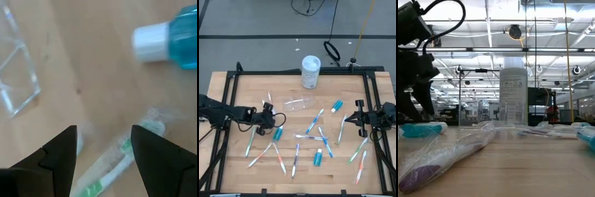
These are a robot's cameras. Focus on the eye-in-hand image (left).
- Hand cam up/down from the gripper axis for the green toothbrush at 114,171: Down
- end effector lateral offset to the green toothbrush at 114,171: Right: 1.1 cm
